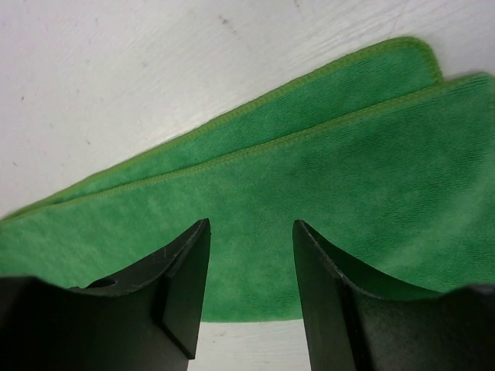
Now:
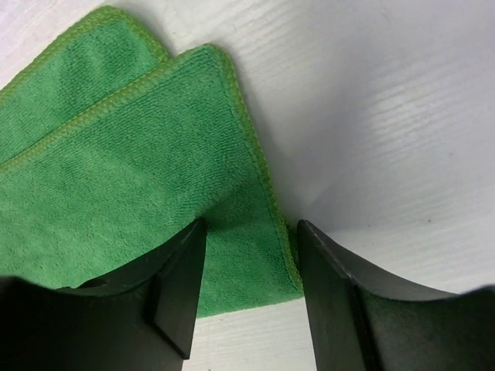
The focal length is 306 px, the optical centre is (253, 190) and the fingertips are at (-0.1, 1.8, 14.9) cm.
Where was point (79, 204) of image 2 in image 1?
[301, 190]
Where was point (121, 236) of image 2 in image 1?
[328, 223]
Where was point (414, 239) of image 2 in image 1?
out of view
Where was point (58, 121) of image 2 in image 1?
[318, 119]
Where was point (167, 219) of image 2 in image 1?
[386, 214]
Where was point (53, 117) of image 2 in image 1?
[316, 115]
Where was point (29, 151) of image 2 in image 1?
[278, 140]
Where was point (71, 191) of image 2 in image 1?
[299, 178]
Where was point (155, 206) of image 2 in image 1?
[375, 201]
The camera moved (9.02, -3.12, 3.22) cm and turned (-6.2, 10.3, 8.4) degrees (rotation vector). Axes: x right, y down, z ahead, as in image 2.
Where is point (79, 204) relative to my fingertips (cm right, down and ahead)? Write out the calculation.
Match in image 1: (301, 190)
Lens distortion: small
Without the rotation = (301, 190) rotated by (6.2, -10.3, -8.4) degrees = (243, 154)
Disparity in x = 243 - 79 = 164 px
Pixels from centre = 243 - 253 = -10 px
Depth = (focal length · move right - pixels from centre · move ahead) / disparity = (306 · 9.02 - (-10) · 3.22) / 164 = (2760.12 - (-32.2)) / 164 = 2792.32 / 164 = 17.0 cm
Right of the camera = (x - centre x) · depth / focal length = (79 - 253) · 17.0 / 306 = -9.7 cm
Down from the camera = (y - centre y) · depth / focal length = (204 - 190) · 17.0 / 306 = 0.8 cm
From the fingertips = (right, down, depth) - fingertips = (-9.7, 0.8, 17.0) - (-0.1, 1.8, 14.9) = (-9.6, -1.0, 2.1) cm
Between the fingers? no
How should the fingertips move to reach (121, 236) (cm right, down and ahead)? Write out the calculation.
Match in image 1: (328, 223)
Lens distortion: small
Without the rotation = (328, 223) rotated by (6.2, -10.3, -8.4) degrees = (273, 182)
Disparity in x = 273 - 121 = 152 px
Pixels from centre = 273 - 253 = 20 px
Depth = (focal length · move right - pixels from centre · move ahead) / disparity = (306 · 9.02 - 20 · 3.22) / 152 = (2760.12 - 64.4) / 152 = 2695.72 / 152 = 17.7 cm
Right of the camera = (x - centre x) · depth / focal length = (121 - 253) · 17.7 / 306 = -7.6 cm
Down from the camera = (y - centre y) · depth / focal length = (236 - 190) · 17.7 / 306 = 2.7 cm
From the fingertips = (right, down, depth) - fingertips = (-7.6, 2.7, 17.7) - (-0.1, 1.8, 14.9) = (-7.5, 0.9, 2.8) cm
Between the fingers? no
